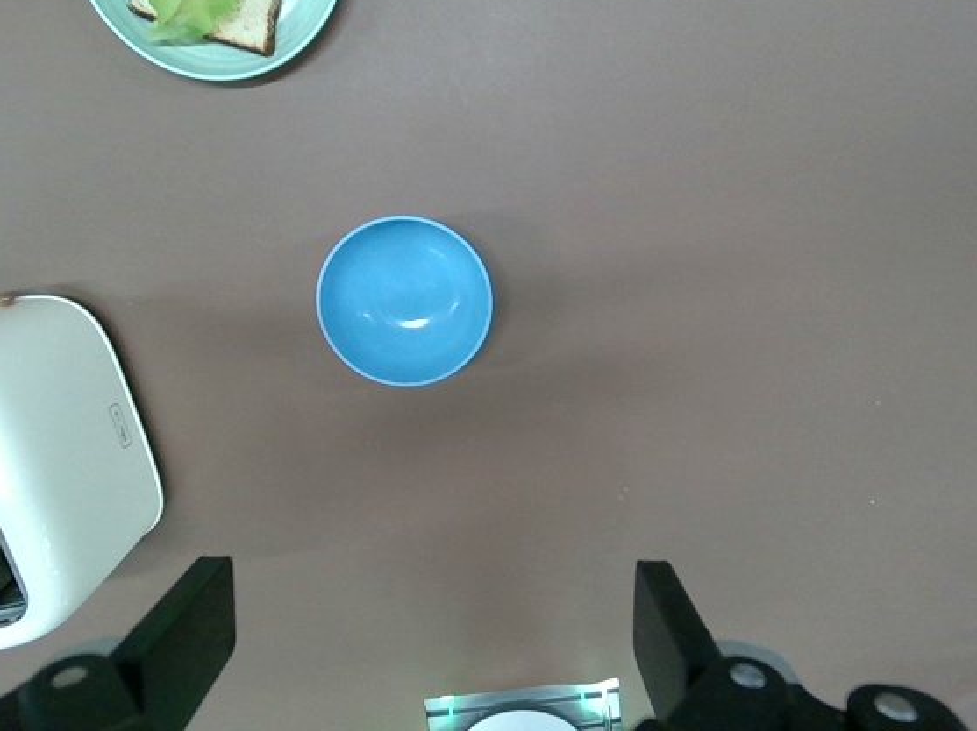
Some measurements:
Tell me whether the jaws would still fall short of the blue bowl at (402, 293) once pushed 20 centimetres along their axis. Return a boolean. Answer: True
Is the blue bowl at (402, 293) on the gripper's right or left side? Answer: Left.
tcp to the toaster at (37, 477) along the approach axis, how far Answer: 286 millimetres.
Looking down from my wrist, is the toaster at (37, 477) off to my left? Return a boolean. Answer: True
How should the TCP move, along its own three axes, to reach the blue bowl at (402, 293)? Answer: Left: 55 millimetres, then up: 47 millimetres, then forward: 402 millimetres.
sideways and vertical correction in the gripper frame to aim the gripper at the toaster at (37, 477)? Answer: Left: 290 millimetres, then down: 72 millimetres.
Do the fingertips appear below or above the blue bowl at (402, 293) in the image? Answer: Below.
